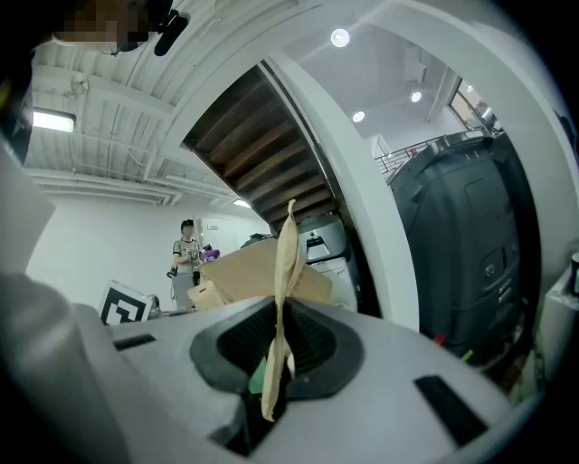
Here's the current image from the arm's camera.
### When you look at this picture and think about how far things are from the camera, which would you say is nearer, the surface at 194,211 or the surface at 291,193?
surface at 291,193

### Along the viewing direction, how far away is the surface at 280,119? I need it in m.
1.26

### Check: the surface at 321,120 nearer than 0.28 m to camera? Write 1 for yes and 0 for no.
0

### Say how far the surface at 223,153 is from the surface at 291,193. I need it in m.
1.09

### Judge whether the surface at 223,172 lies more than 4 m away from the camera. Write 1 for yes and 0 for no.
0

